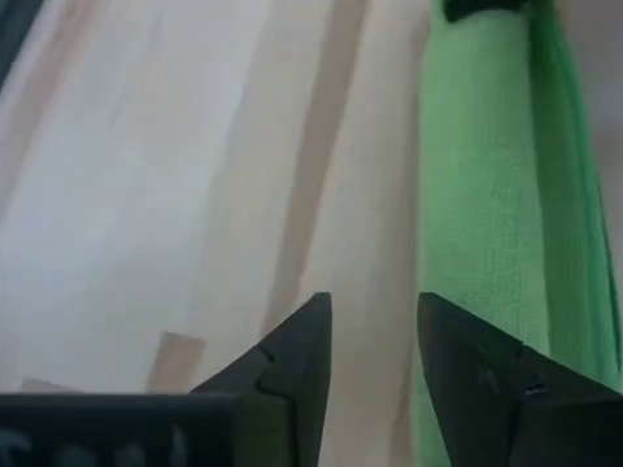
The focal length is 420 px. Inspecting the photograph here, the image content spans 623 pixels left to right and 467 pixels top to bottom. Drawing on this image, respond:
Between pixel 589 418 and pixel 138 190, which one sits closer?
pixel 589 418

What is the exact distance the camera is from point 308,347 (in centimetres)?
7.3

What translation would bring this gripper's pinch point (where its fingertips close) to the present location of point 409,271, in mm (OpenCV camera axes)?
(25, -3, 66)

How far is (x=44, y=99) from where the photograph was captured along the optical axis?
199mm

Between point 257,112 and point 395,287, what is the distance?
102mm

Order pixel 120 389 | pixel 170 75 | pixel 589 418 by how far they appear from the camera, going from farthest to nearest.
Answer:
pixel 170 75, pixel 120 389, pixel 589 418

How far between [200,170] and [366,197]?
75mm

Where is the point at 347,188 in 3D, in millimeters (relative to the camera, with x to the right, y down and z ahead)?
(16, -20, 186)

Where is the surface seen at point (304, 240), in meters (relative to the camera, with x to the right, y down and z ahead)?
(-0.003, 0.003, 0.180)

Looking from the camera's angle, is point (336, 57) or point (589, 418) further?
point (336, 57)

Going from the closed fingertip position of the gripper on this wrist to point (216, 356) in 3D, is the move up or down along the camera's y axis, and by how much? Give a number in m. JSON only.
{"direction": "down", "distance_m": 0.029}

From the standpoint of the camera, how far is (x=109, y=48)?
8.25 inches

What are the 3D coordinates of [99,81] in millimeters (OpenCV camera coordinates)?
(-100, -72, 204)

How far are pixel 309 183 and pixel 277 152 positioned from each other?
0.84 inches

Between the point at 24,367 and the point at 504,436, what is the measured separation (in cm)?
17.4

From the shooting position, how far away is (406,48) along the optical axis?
207 mm

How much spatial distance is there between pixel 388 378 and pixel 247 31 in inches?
6.96

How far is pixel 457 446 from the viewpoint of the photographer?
83mm

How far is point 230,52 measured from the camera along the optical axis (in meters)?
0.209

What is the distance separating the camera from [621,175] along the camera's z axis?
0.183m

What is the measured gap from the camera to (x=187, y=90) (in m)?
0.203

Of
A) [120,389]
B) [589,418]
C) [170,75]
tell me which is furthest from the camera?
[170,75]

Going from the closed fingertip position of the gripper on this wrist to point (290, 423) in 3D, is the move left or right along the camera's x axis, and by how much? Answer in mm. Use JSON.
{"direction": "left", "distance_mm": 20}

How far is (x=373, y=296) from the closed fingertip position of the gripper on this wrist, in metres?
0.065

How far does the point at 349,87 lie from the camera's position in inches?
7.92

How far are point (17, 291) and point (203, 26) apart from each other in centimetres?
14.8
